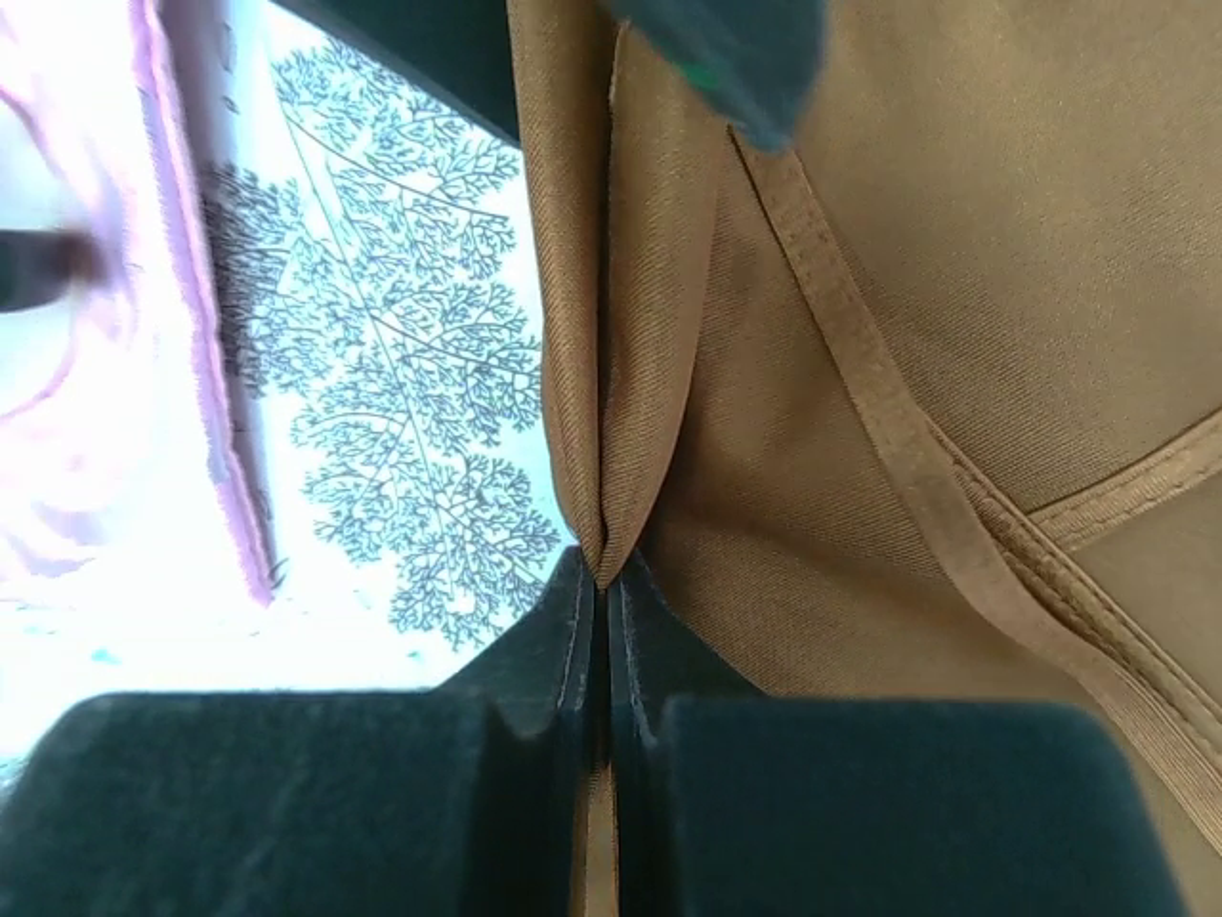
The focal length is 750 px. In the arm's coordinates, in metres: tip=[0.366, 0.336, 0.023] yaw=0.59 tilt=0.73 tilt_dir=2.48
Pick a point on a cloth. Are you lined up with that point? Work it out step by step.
Cloth: pixel (884, 381)
Going straight down, the gripper lands at: (609, 559)
Gap right in the picture ~ 0.050 m
Gap up in the picture ~ 0.037 m
Picture right, in the arm's axes = (cos(yaw), sin(yaw)) = (cos(0.59), sin(0.59)) = (0.831, 0.556)
Picture up, in the arm's axes = (-sin(yaw), cos(yaw)) = (-0.556, 0.831)
Move = gap right * picture right + gap up * picture up = 0.050 * (0.831, 0.556) + 0.037 * (-0.556, 0.831) = (0.021, 0.059) m
Target = tip + move = (0.366, 0.336) + (0.021, 0.059) = (0.387, 0.395) m
Length of the move = sqrt(0.021**2 + 0.059**2) = 0.063 m
Lined up (within 0.02 m)? 0.063 >= 0.02, so no
